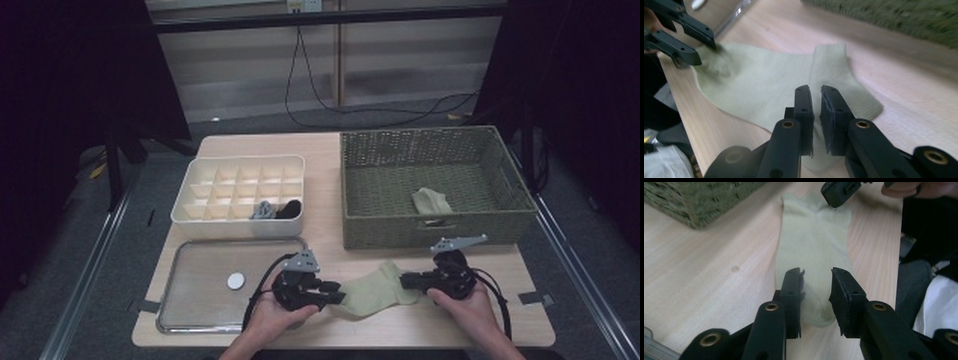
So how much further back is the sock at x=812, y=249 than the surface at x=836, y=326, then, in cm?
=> about 5.4cm
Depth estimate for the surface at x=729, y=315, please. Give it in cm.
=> about 11.5cm
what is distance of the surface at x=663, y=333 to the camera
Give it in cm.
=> about 10.0cm
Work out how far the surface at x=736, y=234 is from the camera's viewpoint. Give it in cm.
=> about 15.6cm
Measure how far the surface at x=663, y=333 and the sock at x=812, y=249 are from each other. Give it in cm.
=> about 13.7cm
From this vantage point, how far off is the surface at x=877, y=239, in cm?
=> about 21.6cm
